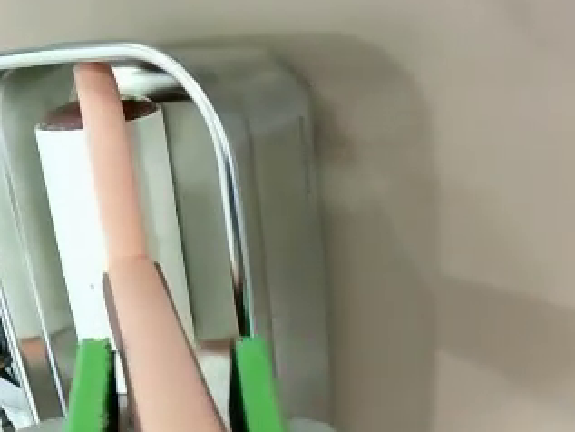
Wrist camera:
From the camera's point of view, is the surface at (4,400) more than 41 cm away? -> yes
